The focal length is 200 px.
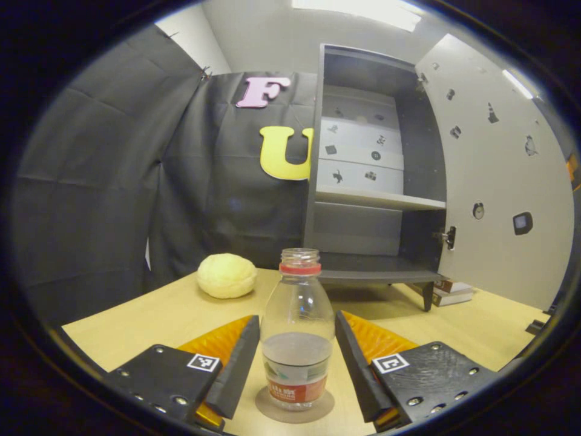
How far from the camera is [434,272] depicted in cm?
39.0

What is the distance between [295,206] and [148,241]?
74.0 centimetres

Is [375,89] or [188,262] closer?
[375,89]

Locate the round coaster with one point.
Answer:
[293,416]

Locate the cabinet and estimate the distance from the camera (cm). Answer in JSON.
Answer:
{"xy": [374, 181], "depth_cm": 65.3}

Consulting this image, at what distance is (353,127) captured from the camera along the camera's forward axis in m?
0.66

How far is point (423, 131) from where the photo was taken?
18.46 inches

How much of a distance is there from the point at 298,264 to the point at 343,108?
80.5cm

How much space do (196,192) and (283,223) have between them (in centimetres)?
43.1

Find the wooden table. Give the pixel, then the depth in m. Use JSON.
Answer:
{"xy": [154, 315], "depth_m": 0.320}

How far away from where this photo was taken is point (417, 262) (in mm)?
484

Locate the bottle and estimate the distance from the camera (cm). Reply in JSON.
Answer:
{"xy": [298, 339], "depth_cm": 10.9}

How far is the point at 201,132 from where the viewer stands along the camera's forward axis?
2.690 ft

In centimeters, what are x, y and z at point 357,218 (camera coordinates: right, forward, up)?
(23.3, 63.9, -0.1)

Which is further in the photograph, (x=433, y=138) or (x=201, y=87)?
(x=201, y=87)

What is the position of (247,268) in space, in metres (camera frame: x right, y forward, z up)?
(-0.125, 0.537, -0.167)

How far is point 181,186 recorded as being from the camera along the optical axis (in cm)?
80.7

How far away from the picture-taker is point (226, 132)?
2.742 ft

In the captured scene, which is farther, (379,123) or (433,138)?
(379,123)

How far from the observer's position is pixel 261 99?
2.897 feet

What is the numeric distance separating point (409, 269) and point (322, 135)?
0.60 m
